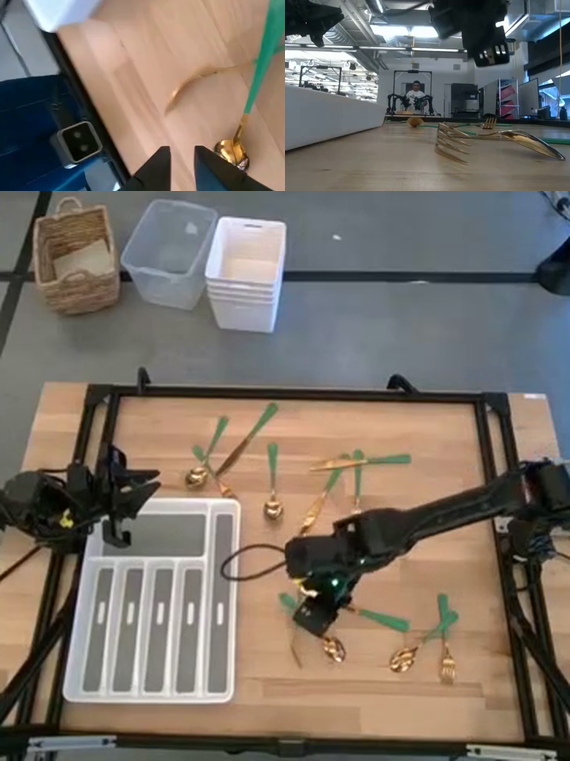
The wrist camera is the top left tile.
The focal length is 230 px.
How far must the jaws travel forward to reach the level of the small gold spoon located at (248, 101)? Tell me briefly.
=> About 8.1 cm.
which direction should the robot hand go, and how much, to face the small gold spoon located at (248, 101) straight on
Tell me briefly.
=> 5.7 cm right and 0.1 cm up, roughly.
